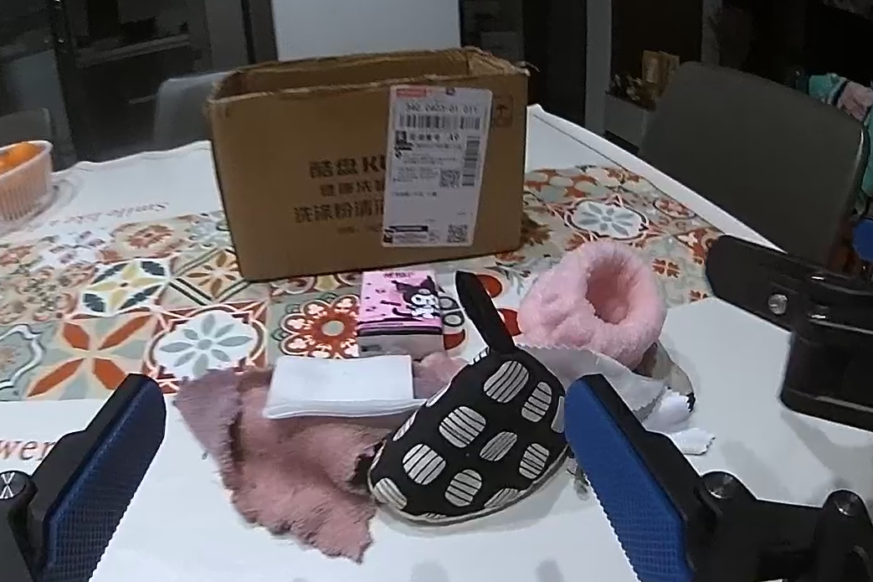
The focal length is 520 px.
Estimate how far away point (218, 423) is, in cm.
24.0
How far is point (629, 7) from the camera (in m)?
2.23
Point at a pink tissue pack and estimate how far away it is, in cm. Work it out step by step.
Location: (400, 302)
Edges: (358, 314), (440, 314)
Size in pixels = 440 − 358 = 82 px
Actual size ≈ 5.0 cm
Depth = focal length × actual size ÷ size in pixels = 520 × 5.0 ÷ 82 = 31.7 cm
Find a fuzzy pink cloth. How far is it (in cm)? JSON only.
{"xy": [604, 287], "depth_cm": 25.4}
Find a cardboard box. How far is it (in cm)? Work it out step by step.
Location: (311, 174)
Edges: (217, 176), (525, 144)
Size in pixels = √((525 − 217)² + (176 − 144)²) = 310 px
Actual size ≈ 22.7 cm
Depth = focal length × actual size ÷ size in pixels = 520 × 22.7 ÷ 310 = 38.1 cm
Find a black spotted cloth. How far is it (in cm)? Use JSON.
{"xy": [488, 439], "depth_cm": 19.0}
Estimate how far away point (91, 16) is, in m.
3.20
